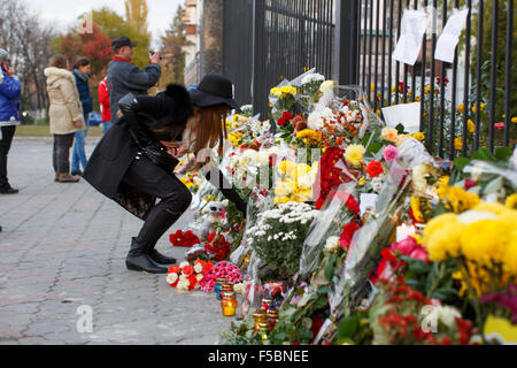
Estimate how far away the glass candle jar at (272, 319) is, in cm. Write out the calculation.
Endpoints: (271, 305), (272, 330)
Real size ≈ 12.7 cm
Size in the image = √((272 - 271)² + (330 - 305)²) = 25 px
Focal length ≈ 650 px
Depth = focal length · real size / size in the image = 650 · 12.7 / 25 = 330.2 cm
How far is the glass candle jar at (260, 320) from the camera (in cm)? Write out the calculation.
Endpoints: (257, 311), (257, 333)
Real size ≈ 10.5 cm
Size in the image = 333 - 311 = 22 px
Depth = focal length · real size / size in the image = 650 · 10.5 / 22 = 310.2 cm
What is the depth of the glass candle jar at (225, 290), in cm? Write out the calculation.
Endpoints: (217, 295), (233, 284)
Real size ≈ 11.2 cm
Size in the image = √((233 - 217)² + (295 - 284)²) = 19 px
Depth = focal length · real size / size in the image = 650 · 11.2 / 19 = 383.2 cm
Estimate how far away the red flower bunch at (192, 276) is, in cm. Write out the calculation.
Endpoints: (166, 277), (211, 269)
Real size ≈ 31.6 cm
Size in the image = √((211 - 166)² + (277 - 269)²) = 46 px
Depth = focal length · real size / size in the image = 650 · 31.6 / 46 = 446.5 cm
